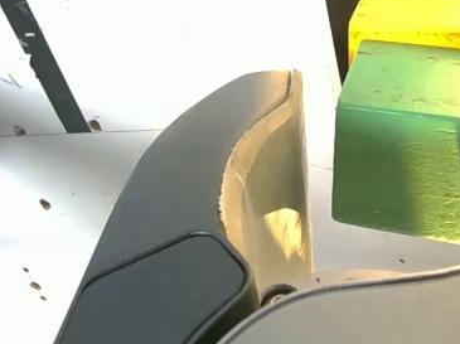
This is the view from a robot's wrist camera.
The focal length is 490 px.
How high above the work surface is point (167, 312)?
Its height is 19 cm.
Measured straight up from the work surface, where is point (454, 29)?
It's 8 cm up.
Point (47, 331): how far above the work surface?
Its height is 0 cm.
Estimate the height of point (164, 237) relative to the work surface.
Its height is 18 cm.
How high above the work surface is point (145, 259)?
Its height is 18 cm.
